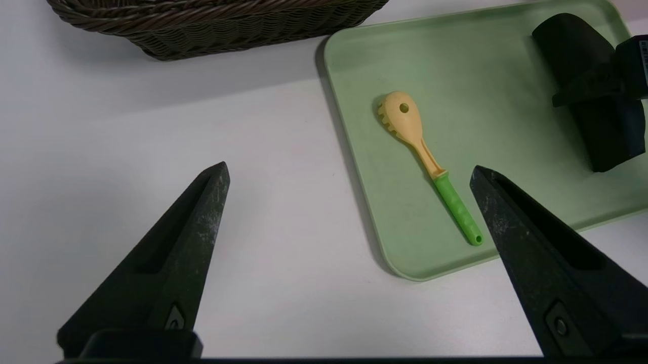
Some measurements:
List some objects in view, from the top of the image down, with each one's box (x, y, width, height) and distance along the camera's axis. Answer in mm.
- green plastic tray: [325, 0, 323, 281]; 362 mm
- brown wicker basket: [47, 0, 341, 60]; 250 mm
- yellow green spaghetti spoon: [378, 92, 105, 154]; 319 mm

